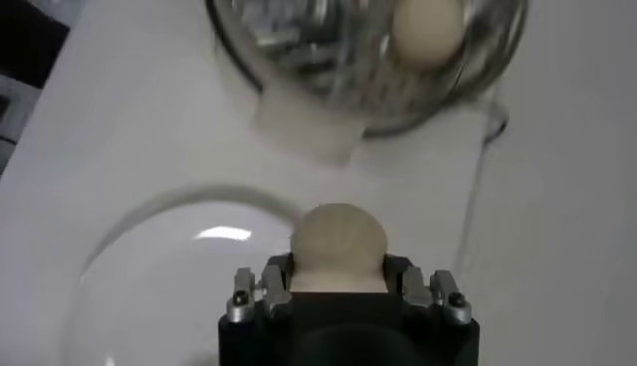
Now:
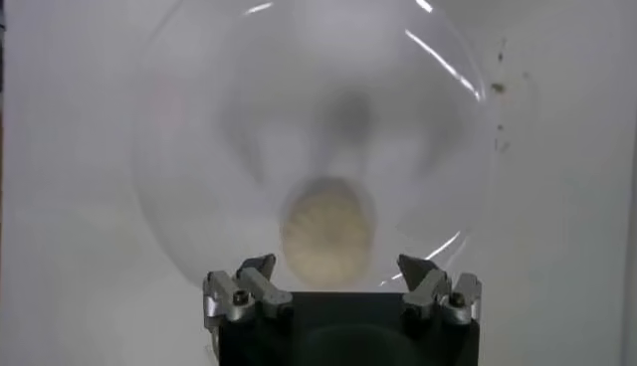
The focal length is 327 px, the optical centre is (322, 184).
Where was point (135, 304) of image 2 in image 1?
out of view
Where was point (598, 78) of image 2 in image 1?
hidden
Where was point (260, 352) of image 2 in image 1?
on the gripper
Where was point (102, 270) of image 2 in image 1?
out of view
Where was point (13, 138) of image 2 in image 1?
out of view
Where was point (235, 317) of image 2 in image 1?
on the gripper
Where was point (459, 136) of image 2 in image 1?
hidden
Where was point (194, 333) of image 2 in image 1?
out of view
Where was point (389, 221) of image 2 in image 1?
out of view
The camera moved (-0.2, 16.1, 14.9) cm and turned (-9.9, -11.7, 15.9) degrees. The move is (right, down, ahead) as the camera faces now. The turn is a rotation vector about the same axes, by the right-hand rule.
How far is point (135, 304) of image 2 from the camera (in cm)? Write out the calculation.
Same point in image 1: out of view, so can't triangulate
Estimated depth ≈ 29.0 cm
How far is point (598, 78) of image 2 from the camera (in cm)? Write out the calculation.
Same point in image 1: hidden, so can't triangulate
Estimated depth ≈ 30.7 cm
